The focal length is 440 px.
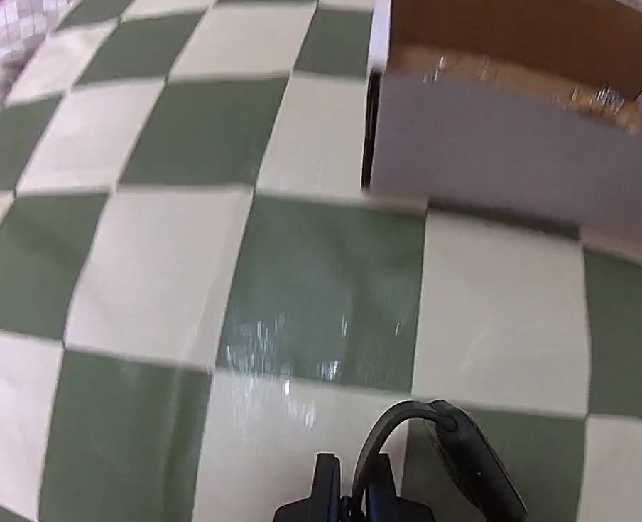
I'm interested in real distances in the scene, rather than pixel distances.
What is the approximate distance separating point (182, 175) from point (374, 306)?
0.110 metres

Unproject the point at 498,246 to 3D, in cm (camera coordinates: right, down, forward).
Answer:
(7.6, -0.8, 17.8)

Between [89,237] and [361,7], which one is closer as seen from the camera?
[89,237]

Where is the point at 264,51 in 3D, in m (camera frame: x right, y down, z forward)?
(-0.034, -0.126, 0.237)

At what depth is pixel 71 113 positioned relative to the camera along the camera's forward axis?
230 millimetres

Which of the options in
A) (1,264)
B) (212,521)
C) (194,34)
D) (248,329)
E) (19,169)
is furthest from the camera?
(194,34)

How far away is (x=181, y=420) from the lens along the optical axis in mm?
152

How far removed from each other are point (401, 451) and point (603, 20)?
0.826 ft

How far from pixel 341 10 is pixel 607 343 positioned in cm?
24.9

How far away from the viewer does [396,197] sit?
0.189 metres

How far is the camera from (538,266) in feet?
0.569

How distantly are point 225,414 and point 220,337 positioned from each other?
0.098 feet

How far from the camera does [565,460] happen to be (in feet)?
0.453

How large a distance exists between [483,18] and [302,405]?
223mm

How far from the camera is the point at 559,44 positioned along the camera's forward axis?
209mm

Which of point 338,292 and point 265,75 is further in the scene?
point 265,75

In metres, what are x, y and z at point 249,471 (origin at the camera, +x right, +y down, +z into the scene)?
(-0.027, 0.075, 0.143)

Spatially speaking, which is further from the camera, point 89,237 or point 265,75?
point 265,75

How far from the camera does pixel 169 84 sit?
231 millimetres

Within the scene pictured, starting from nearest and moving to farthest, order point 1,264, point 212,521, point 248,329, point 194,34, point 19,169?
point 212,521
point 248,329
point 1,264
point 19,169
point 194,34

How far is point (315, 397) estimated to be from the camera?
0.505ft

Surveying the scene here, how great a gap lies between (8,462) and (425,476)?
0.600 feet

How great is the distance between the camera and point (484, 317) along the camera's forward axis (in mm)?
164
